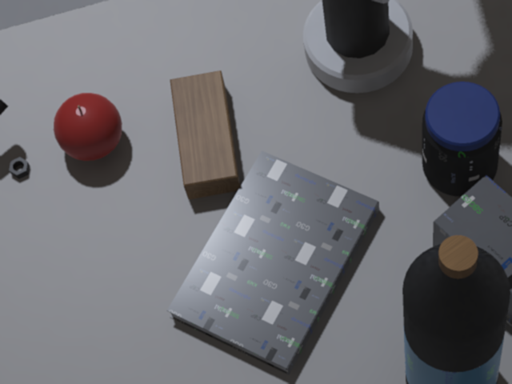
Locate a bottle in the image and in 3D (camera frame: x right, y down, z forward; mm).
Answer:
(454,314), at (158, 98, 1083)

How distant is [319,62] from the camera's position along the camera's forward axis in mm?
1462

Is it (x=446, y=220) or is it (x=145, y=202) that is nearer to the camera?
(x=446, y=220)

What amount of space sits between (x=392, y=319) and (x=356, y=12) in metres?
0.312

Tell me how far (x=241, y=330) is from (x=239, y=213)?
13.0 cm

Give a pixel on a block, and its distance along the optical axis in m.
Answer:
(204, 135), 1.437 m

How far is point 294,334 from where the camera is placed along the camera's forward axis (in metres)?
1.345

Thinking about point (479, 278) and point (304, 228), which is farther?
point (304, 228)

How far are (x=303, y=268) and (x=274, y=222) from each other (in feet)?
0.198

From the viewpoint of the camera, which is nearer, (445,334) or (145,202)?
(445,334)

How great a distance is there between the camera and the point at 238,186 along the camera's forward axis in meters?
1.433

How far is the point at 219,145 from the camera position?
1.430 meters

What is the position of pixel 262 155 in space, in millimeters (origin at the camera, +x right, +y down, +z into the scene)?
(6, -38, 1437)

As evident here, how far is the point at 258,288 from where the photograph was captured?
53.95 inches

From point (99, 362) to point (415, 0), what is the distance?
53.5 cm

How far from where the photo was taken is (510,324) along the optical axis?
1342 millimetres

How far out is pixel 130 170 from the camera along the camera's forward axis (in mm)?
1468

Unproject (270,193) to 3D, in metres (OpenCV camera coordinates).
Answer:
(0.015, 0.001, 1.416)

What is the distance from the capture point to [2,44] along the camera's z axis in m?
1.560
